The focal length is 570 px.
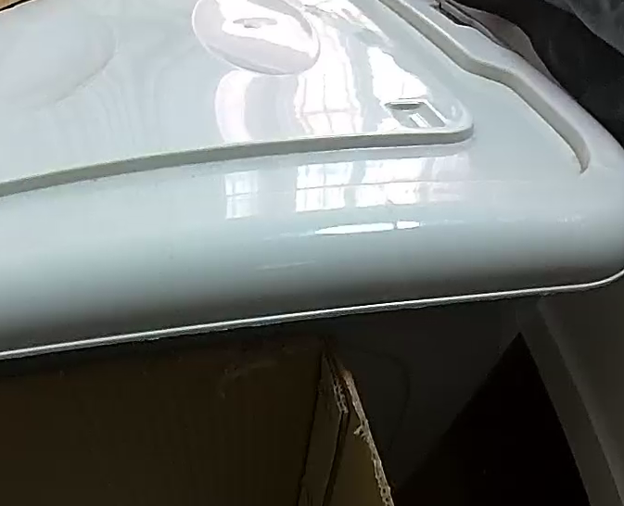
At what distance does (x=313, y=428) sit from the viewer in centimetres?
24.2

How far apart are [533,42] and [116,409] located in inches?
16.57

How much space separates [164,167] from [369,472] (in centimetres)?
13.0

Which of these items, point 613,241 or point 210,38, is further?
point 210,38

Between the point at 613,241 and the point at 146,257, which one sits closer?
the point at 146,257

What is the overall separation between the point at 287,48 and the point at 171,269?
185 millimetres

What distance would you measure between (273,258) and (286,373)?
6.1cm

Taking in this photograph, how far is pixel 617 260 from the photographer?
207 mm

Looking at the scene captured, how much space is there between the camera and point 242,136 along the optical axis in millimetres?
225

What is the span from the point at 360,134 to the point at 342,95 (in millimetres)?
41

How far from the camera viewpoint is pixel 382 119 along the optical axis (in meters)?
0.24

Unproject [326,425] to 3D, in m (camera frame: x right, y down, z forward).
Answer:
(0.007, 0.067, 0.217)

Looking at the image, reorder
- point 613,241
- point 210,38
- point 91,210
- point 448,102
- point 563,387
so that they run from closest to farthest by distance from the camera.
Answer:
point 91,210 < point 613,241 < point 448,102 < point 210,38 < point 563,387

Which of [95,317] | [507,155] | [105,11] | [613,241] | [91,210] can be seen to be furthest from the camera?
[105,11]

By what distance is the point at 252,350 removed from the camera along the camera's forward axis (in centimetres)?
20.0

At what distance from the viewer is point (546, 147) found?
0.814ft

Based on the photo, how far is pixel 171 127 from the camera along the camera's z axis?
23.0cm

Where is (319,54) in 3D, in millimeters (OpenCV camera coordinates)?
(9, -109, 301)

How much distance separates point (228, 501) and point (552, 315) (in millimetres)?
325

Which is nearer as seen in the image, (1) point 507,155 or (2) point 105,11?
(1) point 507,155

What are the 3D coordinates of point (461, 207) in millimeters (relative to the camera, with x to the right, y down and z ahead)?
(52, -17, 194)

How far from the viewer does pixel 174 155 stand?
211mm

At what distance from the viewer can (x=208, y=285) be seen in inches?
6.55
